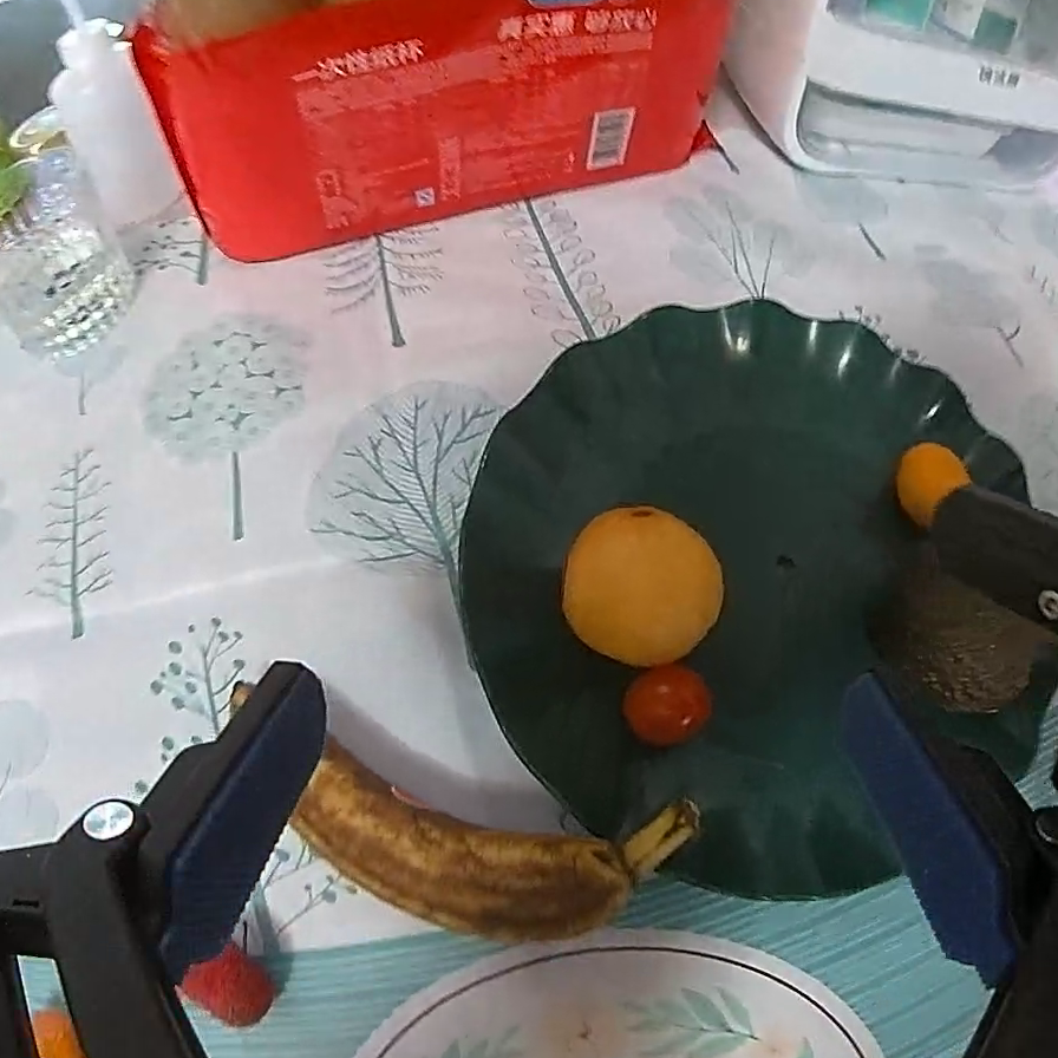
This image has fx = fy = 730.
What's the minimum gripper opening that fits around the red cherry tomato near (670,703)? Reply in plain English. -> I'd say 2.8 centimeters.
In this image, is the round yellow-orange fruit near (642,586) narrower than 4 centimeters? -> no
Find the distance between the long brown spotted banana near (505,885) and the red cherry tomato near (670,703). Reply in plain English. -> Approximately 7.7 centimeters.
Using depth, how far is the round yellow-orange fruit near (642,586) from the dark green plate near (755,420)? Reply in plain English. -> 11.3 centimeters
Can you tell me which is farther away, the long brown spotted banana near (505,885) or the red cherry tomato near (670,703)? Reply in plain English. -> Looks like the red cherry tomato.
